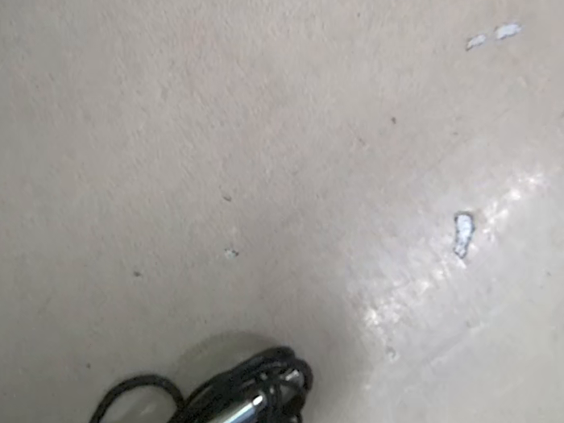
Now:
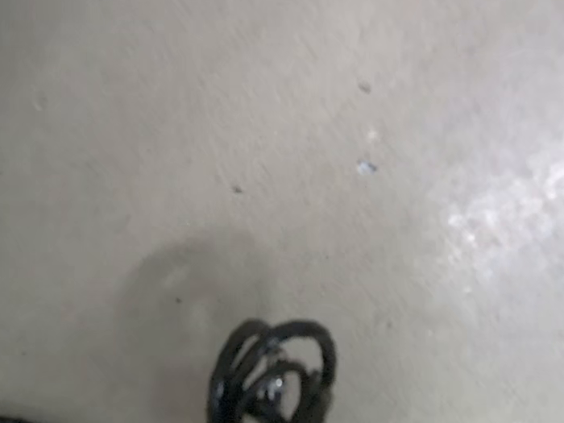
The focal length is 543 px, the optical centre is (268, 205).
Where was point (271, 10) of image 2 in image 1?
[161, 146]
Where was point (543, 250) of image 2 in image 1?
[354, 305]
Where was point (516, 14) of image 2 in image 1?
[321, 150]
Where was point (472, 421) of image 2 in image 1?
out of view
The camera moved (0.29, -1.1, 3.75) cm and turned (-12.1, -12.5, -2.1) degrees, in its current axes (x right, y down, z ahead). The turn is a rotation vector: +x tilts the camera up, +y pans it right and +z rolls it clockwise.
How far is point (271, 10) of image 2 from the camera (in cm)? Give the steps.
In image 1: (161, 146)
Lens distortion: small, but non-square pixels can throw off triangulation
Depth ≈ 8.9 cm
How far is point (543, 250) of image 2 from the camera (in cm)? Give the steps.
In image 1: (354, 305)
Lens distortion: small, but non-square pixels can throw off triangulation
Depth ≈ 9.5 cm
